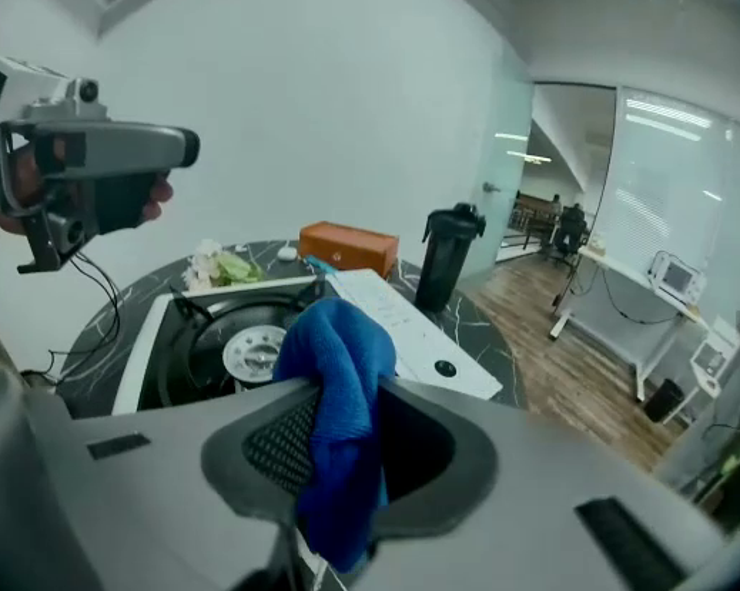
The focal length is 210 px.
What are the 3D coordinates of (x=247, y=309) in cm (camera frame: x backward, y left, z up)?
(-22.6, 14.0, -1.8)

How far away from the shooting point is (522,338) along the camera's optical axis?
5.229ft

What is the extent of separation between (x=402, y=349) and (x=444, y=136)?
1.631 metres

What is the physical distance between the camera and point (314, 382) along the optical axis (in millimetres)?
94

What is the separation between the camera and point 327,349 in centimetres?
9.9

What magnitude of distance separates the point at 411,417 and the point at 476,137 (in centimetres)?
207.3

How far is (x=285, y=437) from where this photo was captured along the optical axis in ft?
0.225

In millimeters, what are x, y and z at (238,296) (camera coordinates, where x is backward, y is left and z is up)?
(-238, 160, -4)

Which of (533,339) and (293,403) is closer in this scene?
(293,403)

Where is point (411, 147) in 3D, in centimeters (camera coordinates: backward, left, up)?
(-115.9, -27.2, 92.0)

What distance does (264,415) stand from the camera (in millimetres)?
64

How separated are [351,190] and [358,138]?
0.920 ft

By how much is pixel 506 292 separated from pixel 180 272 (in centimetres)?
276.4

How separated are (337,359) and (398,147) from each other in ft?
4.529

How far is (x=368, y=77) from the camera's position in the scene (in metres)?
0.792

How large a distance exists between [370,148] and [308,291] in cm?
110.1

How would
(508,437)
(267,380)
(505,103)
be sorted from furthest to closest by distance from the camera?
(505,103), (267,380), (508,437)

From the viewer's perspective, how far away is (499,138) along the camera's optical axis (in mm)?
1533

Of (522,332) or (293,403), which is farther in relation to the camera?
(522,332)

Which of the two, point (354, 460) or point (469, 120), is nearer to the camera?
point (354, 460)

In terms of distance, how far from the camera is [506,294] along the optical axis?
2264 mm

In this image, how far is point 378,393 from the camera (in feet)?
0.314

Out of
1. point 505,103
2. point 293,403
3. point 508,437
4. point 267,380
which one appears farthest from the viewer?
point 505,103
